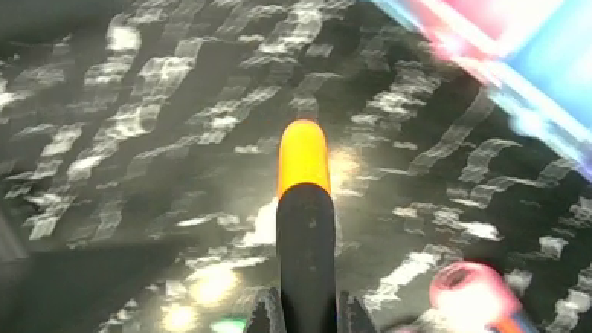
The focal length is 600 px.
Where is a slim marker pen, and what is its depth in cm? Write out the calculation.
Position in the image: (307, 298)
Opposite edges: (281, 299), (335, 298)
Apparent size = sqrt((335 - 281)^2 + (299 - 298)^2) = 54 px
Physical size: about 1.3 cm
Depth = focal length * physical size / apparent size = 600 * 1.3 / 54 = 14.4 cm
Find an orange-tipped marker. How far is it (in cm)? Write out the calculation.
Position in the image: (305, 237)
Opposite edges: (280, 299), (335, 298)
Apparent size = sqrt((335 - 280)^2 + (299 - 298)^2) = 55 px
Physical size: about 1.3 cm
Depth = focal length * physical size / apparent size = 600 * 1.3 / 55 = 14.2 cm
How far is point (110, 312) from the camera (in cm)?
20.2
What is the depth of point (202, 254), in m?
0.480
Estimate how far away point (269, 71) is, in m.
0.474
